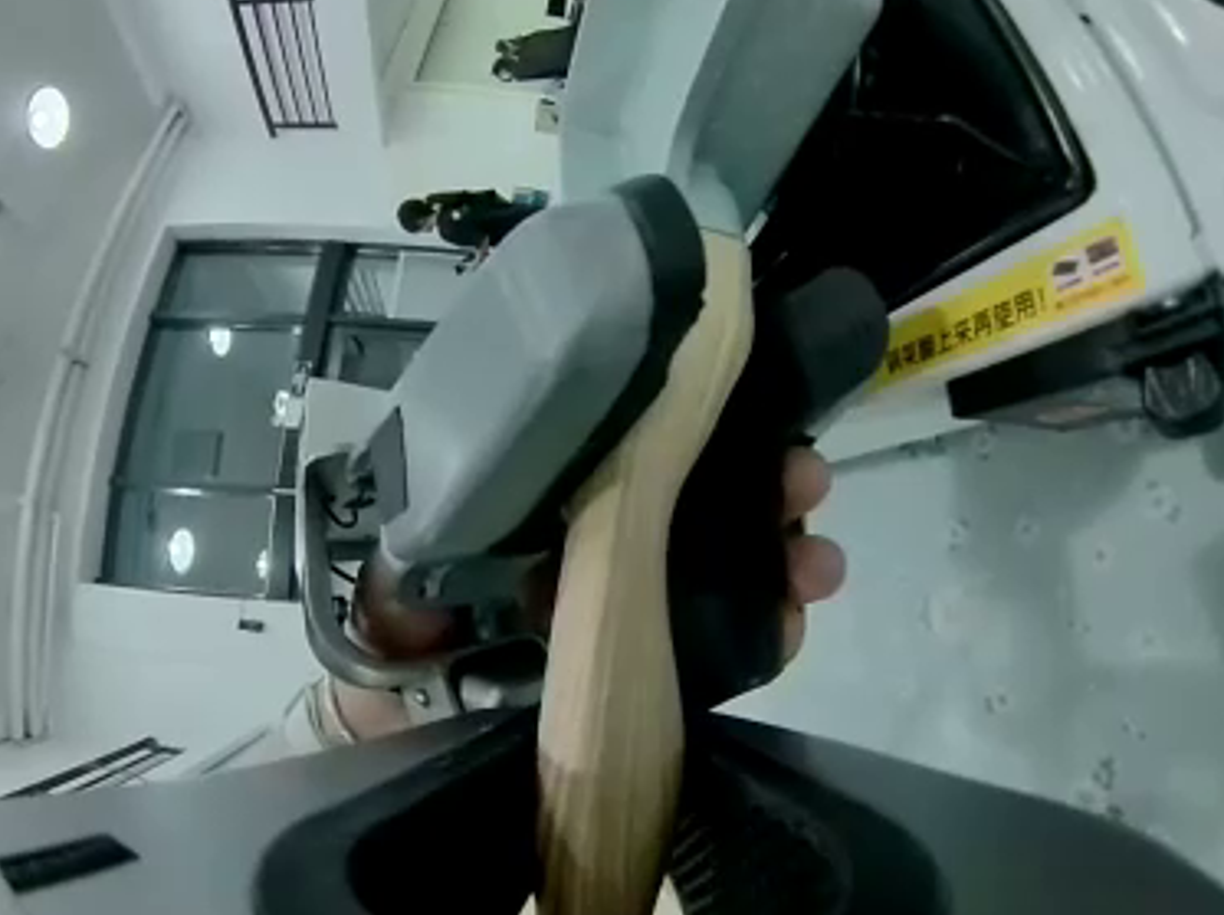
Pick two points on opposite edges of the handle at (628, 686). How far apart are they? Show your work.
Real size ≈ 2.2 cm
Edge pixels: (549, 674), (676, 694)
Size in the image = √((676 - 549)² + (694 - 674)²) = 129 px
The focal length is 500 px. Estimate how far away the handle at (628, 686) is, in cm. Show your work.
Distance from the camera = focal length × real size / size in the image = 500 × 2.2 / 129 = 8.5 cm
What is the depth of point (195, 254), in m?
3.142
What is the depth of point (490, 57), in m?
3.326
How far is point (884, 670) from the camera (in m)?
0.209
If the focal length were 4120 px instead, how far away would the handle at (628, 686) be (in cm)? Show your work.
Distance from the camera = focal length × real size / size in the image = 4120 × 2.2 / 129 = 70.3 cm
